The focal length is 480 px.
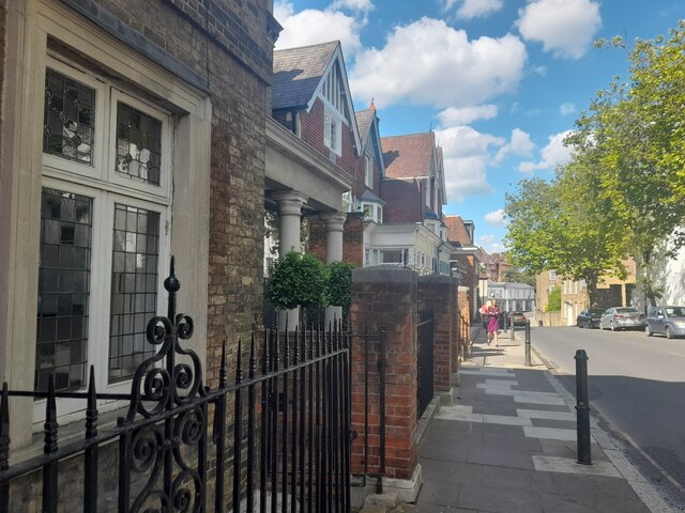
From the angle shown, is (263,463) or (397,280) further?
(397,280)

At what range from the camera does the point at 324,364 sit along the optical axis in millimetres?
2771

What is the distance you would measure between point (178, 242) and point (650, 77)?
20.9 meters

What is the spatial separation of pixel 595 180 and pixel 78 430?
2660cm

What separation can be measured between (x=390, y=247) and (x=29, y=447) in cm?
1946

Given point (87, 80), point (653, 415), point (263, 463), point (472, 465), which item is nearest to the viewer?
point (263, 463)

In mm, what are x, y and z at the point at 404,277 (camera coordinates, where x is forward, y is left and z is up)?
(4301, -546, -185)

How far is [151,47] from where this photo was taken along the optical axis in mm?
3326

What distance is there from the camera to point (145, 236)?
11.8 ft

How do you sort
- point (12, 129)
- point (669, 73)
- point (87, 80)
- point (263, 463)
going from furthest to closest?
point (669, 73), point (87, 80), point (12, 129), point (263, 463)

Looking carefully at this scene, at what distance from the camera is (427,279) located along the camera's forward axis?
8203 mm

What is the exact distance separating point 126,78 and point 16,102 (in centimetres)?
89

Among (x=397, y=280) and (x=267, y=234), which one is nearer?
(x=397, y=280)

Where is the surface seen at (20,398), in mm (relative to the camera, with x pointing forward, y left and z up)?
(2412, 1601, -706)

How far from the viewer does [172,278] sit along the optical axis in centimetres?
152

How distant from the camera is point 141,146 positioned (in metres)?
3.57

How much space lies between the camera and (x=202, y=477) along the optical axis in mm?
1556

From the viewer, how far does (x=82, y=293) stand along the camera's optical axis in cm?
302

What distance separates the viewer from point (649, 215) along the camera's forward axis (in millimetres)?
23094

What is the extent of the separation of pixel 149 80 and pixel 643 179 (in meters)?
22.0

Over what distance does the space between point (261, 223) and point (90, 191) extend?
2008 millimetres

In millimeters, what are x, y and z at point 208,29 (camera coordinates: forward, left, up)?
(4027, 1116, 1890)

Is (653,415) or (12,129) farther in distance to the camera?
(653,415)
